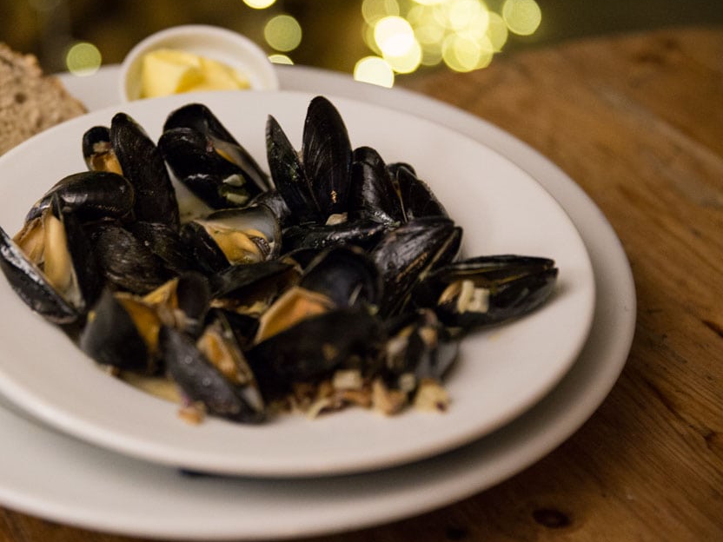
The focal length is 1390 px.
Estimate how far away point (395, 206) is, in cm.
53.1
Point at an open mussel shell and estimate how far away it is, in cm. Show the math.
Position in the image: (487, 289)
Edges: (414, 300), (556, 277)
Span in pixels = sqrt((556 - 414)**2 + (300 - 277)**2) = 144 px
Physical span ~ 4.9 cm
Distance from the camera = focal length * physical span / span in pixels = 1390 * 4.9 / 144 = 47.3 cm
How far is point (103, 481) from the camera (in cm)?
44.0
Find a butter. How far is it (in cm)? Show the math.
Position in the image: (186, 74)
Edges: (141, 72), (248, 78)
Span in pixels = sqrt((248 - 141)**2 + (78 - 72)**2) = 107 px
Physical span ~ 4.9 cm
Distance from the camera = focal length * physical span / span in pixels = 1390 * 4.9 / 107 = 63.7 cm
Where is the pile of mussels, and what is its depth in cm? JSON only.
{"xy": [259, 267], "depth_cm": 48.1}
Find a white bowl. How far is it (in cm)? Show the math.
Position in the image: (202, 47)
Edges: (122, 62), (264, 53)
Span in pixels = sqrt((264 - 122)**2 + (62 - 53)**2) = 142 px
Physical span ~ 6.7 cm
Distance from the camera = focal length * physical span / span in pixels = 1390 * 6.7 / 142 = 65.6 cm
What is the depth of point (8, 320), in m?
0.471
